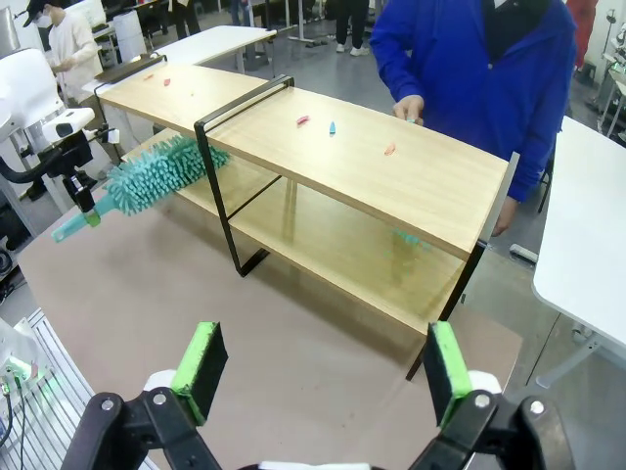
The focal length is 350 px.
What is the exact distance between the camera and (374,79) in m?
3.198

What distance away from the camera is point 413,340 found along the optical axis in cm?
63.2

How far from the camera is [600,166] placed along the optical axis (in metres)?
1.043

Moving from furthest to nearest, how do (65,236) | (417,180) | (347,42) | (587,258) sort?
(347,42) > (587,258) > (65,236) > (417,180)

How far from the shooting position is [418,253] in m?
0.566

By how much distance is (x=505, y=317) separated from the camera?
1.499m

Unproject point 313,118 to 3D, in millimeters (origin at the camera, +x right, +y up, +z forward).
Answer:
(0, 184, 509)

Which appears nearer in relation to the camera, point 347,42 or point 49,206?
point 49,206

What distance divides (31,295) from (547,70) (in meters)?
2.641

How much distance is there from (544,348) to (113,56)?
4.595 m

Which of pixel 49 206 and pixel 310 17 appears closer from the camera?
pixel 49 206

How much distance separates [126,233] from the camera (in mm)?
835

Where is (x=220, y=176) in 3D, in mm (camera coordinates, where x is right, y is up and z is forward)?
(-197, 137, 721)

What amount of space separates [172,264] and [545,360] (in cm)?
158.7

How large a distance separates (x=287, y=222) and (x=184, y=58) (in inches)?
67.82

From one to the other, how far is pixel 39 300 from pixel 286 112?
0.758 meters

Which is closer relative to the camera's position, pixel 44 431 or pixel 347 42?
pixel 44 431

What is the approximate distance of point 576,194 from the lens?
928 millimetres

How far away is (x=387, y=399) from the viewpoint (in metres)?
0.558

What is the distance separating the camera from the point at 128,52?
6.866ft

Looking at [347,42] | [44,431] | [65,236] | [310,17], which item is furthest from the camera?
[310,17]

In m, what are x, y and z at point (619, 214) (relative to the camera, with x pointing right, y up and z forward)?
(1.030, 0.090, 0.864)

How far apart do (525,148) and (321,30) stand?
4562 mm
